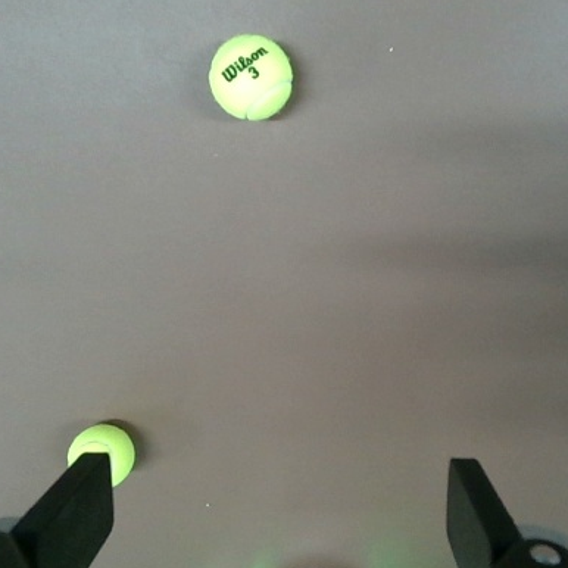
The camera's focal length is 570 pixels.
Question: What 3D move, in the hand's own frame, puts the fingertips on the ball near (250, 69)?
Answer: left 1.7 in, then up 7.9 in, then forward 12.2 in

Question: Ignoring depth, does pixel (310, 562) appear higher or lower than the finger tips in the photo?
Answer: lower

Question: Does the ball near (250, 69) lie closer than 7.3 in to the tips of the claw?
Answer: no

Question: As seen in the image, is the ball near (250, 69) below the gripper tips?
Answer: no

